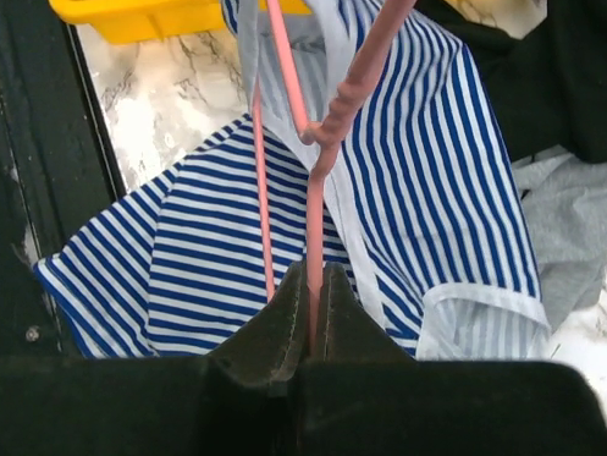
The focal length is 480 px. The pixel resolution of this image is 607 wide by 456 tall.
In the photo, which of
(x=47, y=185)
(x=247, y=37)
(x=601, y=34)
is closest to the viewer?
(x=247, y=37)

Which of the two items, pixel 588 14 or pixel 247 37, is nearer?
pixel 247 37

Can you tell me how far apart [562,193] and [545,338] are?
101 millimetres

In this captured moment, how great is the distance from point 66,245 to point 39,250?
0.159 ft

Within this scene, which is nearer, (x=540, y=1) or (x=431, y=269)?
(x=431, y=269)

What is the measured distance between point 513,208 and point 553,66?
0.093 meters

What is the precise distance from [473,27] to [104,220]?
30.7 cm

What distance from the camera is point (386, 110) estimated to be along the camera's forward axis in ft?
0.949

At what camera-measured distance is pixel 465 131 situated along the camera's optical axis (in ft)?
0.964

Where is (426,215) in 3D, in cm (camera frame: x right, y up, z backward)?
(8.1, 0.8, -31.0)

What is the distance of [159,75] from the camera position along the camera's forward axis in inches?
15.53

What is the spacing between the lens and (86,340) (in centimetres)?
34.8

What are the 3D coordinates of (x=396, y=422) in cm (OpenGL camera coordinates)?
(0.6, -1.3, -3.2)

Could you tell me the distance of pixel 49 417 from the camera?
3.4 cm

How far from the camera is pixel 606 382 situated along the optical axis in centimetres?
33.4

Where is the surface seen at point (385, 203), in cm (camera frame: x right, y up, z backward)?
(5.5, 1.6, -31.5)

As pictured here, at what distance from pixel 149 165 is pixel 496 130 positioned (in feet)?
0.841

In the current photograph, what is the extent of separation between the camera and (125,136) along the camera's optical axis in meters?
0.385

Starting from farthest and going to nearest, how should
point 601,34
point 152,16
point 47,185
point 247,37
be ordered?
point 47,185, point 152,16, point 601,34, point 247,37

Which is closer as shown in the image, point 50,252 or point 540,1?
point 50,252

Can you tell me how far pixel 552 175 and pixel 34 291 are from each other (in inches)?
14.86

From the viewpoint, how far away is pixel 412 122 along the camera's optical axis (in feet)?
0.971

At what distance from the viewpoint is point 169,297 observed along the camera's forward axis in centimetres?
31.8
